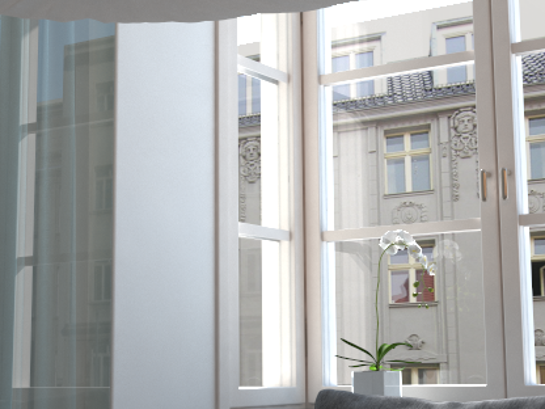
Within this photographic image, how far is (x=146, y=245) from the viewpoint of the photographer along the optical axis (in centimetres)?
317

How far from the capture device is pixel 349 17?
105 ft

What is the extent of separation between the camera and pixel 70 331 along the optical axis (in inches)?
114

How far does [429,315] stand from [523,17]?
17211 millimetres

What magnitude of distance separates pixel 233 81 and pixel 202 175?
1.14 ft

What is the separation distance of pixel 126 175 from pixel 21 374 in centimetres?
64

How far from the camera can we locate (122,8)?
5.43ft

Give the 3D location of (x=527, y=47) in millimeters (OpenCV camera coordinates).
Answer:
(778, -478, 3502)

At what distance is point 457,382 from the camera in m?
63.2

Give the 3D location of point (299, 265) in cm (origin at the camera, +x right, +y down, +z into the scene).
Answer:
(9, 20, 381)

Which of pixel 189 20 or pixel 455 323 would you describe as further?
pixel 455 323

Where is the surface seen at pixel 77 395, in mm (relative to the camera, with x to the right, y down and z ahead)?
(-481, 472, 2900)

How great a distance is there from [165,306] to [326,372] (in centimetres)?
1969

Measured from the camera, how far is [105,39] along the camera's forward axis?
3.10 metres

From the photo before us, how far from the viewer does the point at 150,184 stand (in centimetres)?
320

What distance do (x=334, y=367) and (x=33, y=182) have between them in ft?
127

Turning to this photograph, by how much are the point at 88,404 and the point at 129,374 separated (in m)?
0.17

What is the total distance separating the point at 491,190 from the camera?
11.5ft

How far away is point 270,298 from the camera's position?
130ft
